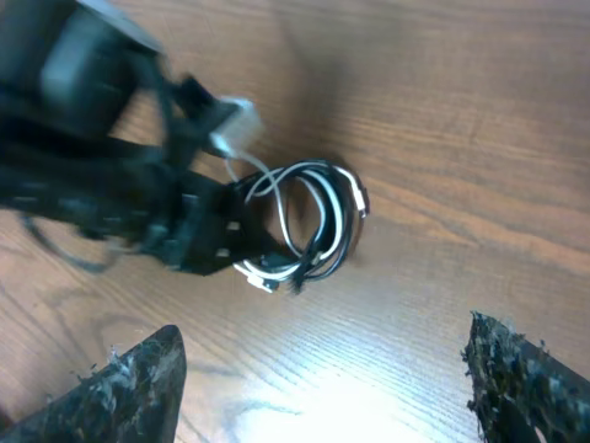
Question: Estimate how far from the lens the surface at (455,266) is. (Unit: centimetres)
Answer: Looks like 31.7 cm.

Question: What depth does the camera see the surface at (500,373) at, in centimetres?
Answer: It's 7.5 cm away.

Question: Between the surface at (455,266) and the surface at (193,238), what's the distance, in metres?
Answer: Around 0.204 m.

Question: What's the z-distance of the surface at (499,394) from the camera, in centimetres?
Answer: Maybe 7.6 cm.

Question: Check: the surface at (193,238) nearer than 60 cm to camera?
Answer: yep

